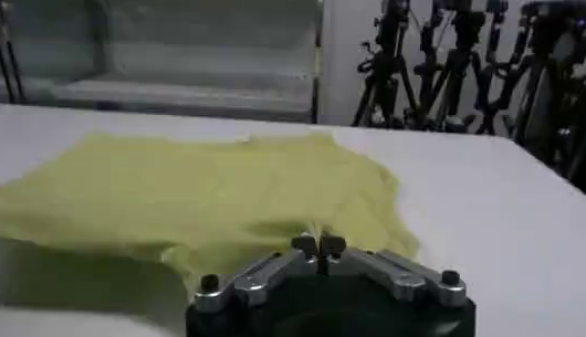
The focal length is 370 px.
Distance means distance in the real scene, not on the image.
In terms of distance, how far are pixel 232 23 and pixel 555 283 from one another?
1.44m

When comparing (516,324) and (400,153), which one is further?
(400,153)

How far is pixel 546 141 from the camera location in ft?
3.89

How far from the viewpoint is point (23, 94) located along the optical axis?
1196 millimetres

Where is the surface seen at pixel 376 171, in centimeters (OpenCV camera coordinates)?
(11.8, 0.5, 51.3)

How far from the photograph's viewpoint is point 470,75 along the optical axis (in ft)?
4.35

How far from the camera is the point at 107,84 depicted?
52.86 inches

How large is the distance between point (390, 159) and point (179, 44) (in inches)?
48.88

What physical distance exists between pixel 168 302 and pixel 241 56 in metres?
1.37

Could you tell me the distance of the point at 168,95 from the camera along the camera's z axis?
1.24 metres

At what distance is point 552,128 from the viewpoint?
1.17 metres

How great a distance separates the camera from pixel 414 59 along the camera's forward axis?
1572mm

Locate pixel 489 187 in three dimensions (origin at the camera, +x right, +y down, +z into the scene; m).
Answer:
(0.284, 0.027, 0.515)

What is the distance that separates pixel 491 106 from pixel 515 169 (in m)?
0.92

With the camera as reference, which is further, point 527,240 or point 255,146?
point 255,146

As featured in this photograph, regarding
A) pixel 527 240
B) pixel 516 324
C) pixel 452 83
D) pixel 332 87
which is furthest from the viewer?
pixel 332 87

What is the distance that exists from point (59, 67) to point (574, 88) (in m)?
1.80

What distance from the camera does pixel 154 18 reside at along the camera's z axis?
1514 millimetres

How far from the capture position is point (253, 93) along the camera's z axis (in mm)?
1284

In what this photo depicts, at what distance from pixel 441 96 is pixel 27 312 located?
1.32m

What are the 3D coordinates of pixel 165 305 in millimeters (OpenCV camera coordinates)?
(-103, 111, 300)

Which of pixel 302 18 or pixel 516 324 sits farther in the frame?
pixel 302 18

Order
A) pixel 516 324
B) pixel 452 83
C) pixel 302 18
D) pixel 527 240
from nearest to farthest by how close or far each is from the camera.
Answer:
1. pixel 516 324
2. pixel 527 240
3. pixel 452 83
4. pixel 302 18
